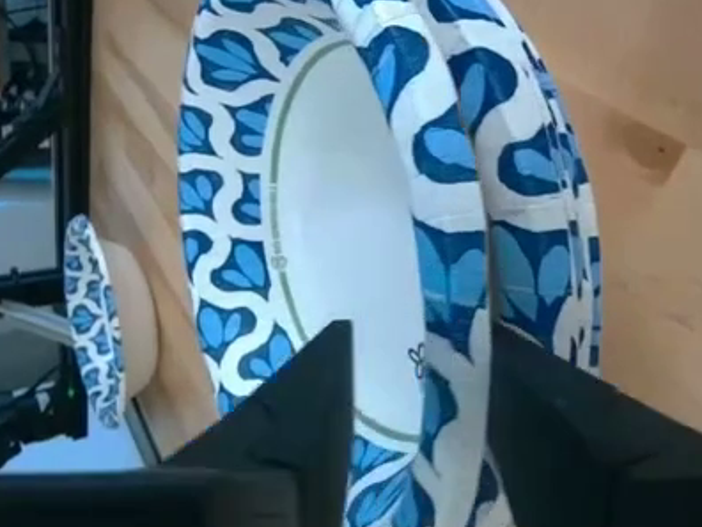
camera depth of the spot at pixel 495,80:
10 cm
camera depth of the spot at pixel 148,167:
45 cm
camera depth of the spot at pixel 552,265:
10 cm
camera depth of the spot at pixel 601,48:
14 cm
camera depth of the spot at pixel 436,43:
10 cm
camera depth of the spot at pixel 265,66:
20 cm
